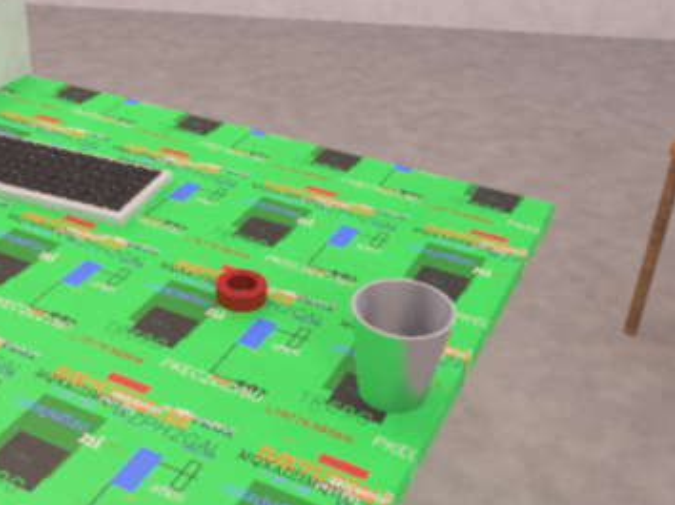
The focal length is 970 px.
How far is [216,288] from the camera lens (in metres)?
0.992

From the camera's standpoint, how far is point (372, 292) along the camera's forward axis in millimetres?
883

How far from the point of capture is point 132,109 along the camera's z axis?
1.393 meters

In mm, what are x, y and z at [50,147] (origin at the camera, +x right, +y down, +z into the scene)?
(-375, -137, 1234)

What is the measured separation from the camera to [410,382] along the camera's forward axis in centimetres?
85.0

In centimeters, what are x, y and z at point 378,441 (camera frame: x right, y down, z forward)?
(3.5, 16.2, 84.2)

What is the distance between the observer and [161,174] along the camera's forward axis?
1198 millimetres

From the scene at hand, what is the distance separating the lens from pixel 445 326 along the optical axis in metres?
0.868

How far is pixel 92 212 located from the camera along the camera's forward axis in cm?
111.1

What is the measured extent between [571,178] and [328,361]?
209.0 centimetres

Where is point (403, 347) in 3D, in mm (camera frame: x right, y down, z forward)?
(54, 80, 821)

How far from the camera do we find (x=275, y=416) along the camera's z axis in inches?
33.75

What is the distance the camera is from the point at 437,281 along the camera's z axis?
1.063m
